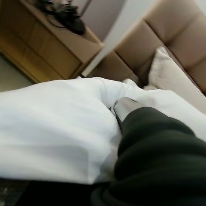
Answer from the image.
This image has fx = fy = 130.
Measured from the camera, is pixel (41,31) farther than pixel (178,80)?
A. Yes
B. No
B
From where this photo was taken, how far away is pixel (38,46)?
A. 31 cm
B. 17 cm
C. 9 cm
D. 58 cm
D
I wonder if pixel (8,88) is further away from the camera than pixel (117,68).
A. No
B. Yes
A
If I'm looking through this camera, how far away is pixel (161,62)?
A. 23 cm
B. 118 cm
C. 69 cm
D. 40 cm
C
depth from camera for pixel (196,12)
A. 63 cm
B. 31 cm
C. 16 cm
A
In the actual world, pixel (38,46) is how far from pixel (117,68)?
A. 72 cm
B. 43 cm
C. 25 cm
B
